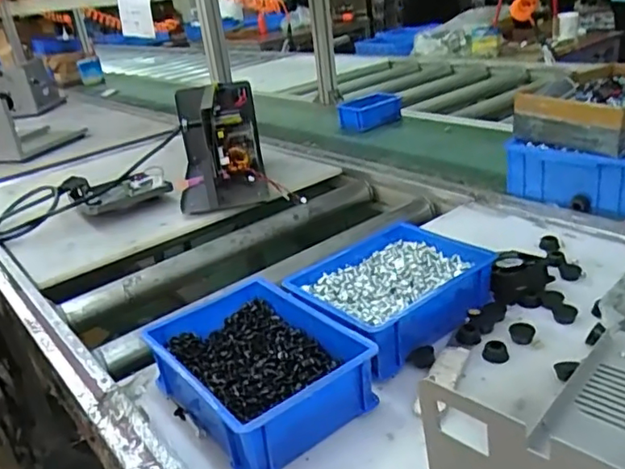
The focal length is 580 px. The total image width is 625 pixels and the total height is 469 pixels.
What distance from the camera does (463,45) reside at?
7.969 feet

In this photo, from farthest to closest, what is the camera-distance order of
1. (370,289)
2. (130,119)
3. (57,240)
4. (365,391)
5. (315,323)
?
(130,119) > (57,240) > (370,289) > (315,323) > (365,391)

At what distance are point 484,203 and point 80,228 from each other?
680 mm

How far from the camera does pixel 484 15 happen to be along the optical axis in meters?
2.465

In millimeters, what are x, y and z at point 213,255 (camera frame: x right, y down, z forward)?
(-162, 34, 943)

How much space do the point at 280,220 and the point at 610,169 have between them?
1.737 ft

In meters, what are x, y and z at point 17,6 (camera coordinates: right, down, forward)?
(-1.096, -0.847, 2.121)

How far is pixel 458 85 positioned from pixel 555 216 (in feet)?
3.956

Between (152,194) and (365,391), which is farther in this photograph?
(152,194)

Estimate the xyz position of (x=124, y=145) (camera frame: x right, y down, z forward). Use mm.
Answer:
(-503, -237, 1539)

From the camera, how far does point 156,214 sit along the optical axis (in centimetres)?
103.4

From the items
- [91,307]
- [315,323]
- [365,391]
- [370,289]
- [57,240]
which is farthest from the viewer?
[57,240]

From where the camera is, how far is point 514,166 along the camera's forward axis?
0.907 meters

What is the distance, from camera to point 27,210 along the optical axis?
44.83 inches

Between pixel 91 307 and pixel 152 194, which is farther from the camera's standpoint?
pixel 152 194

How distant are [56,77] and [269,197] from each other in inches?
72.28

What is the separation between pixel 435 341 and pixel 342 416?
0.485 ft

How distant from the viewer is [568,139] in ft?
2.785

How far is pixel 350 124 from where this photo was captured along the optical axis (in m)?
1.472

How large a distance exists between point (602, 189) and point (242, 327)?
21.55 inches

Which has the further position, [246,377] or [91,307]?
[91,307]

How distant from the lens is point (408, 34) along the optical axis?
2475 millimetres

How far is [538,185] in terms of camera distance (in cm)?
89.7
